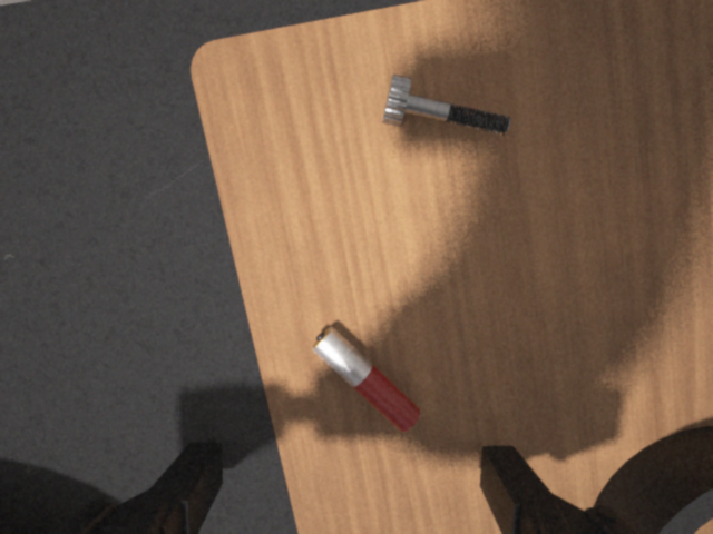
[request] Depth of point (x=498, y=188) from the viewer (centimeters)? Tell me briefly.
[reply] Point (x=498, y=188) is at a depth of 13 centimeters.
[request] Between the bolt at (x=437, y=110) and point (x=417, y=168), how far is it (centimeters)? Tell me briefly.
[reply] Taking depth into account, point (x=417, y=168) and the bolt at (x=437, y=110) are 2 centimeters apart.
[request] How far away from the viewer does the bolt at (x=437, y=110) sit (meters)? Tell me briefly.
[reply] The bolt at (x=437, y=110) lies at roughly 0.11 meters from the camera.
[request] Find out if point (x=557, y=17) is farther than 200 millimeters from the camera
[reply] No.
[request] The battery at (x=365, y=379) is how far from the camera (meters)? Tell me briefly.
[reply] The battery at (x=365, y=379) lies at roughly 0.13 meters from the camera.
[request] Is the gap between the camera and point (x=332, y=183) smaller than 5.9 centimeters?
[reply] No.
